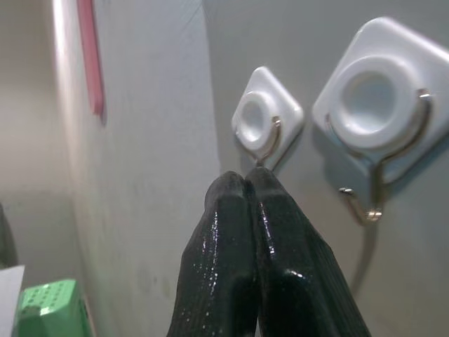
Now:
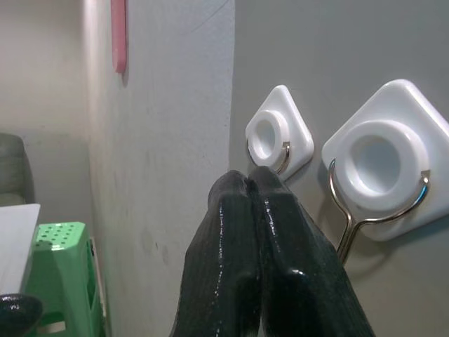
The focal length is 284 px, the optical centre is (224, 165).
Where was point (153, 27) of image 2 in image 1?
[126, 60]
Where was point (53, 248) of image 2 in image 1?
[42, 312]
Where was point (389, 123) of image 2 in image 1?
[376, 56]
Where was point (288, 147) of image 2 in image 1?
[278, 121]
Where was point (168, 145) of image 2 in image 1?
[154, 169]
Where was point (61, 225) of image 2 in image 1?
[49, 286]
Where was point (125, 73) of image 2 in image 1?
[104, 112]
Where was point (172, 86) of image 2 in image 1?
[152, 109]
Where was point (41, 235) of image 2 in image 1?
[27, 301]
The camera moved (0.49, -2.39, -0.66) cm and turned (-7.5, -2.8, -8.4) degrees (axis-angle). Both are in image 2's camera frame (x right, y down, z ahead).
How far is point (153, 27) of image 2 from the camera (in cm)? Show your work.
Same point in image 1: (126, 60)
Lens distortion: small
With the camera's turn undone = (126, 60) rotated by (7.5, 2.8, 8.4) degrees = (155, 4)
Disparity in y = 4 - 27 = -23 px
Pixels from centre = 4 - 165 = -161 px
Depth = (focal length × move down - pixels from centre × move ahead) / disparity = (284 × (-2.39) - (-161) × (-0.66)) / (-23) = (-678.76 - 106.26) / (-23) = -785.02 / (-23) = 34.1 cm
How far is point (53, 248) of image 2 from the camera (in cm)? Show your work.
Same point in image 1: (42, 312)
Lens distortion: small
With the camera's turn undone = (42, 312) rotated by (7.5, 2.8, 8.4) degrees = (54, 240)
Disparity in y = 240 - 248 = -8 px, too small to triangulate
Depth ≈ 81.9 cm
